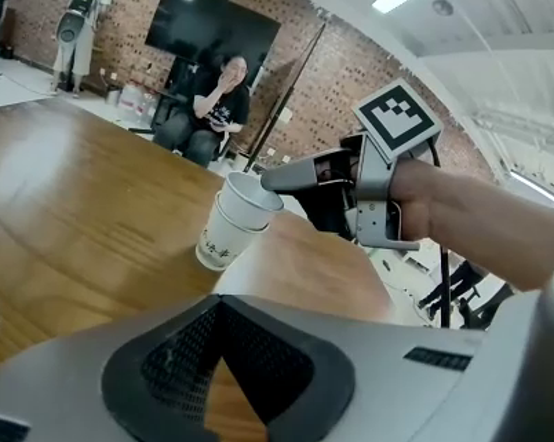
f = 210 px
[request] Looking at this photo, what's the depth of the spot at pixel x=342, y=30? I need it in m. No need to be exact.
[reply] 2.14
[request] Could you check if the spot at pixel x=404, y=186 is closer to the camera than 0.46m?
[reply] yep
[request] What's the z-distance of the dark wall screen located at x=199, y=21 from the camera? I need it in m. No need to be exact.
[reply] 1.31
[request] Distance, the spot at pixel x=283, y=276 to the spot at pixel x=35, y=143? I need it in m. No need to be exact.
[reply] 0.48
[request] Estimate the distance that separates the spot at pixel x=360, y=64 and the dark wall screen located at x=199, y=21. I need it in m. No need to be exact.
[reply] 2.18
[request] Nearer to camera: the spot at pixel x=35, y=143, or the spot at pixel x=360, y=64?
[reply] spot at pixel x=35, y=143
